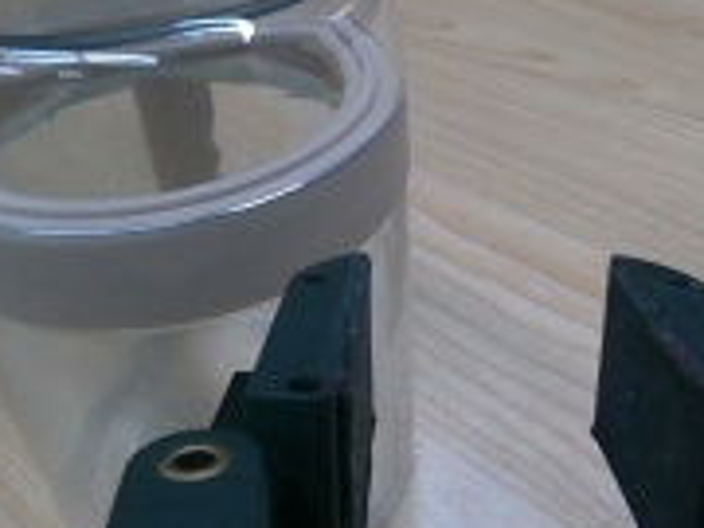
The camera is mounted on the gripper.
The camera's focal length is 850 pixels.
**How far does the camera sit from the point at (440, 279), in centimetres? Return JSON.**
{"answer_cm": 23.4}

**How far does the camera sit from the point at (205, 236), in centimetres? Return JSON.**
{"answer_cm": 10.9}

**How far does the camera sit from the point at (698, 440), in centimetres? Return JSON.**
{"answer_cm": 7.6}

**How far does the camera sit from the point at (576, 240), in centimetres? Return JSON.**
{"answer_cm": 24.3}

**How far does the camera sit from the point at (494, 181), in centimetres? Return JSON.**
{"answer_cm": 26.9}

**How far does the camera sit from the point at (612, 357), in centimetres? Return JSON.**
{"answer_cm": 10.1}

